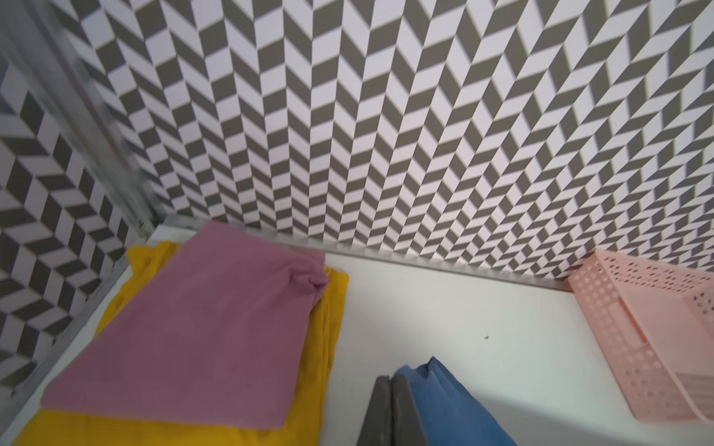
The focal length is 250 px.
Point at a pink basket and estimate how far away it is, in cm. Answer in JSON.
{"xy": [645, 302], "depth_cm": 50.2}
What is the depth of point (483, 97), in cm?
26.1
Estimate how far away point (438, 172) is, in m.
0.330
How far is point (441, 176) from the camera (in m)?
0.334
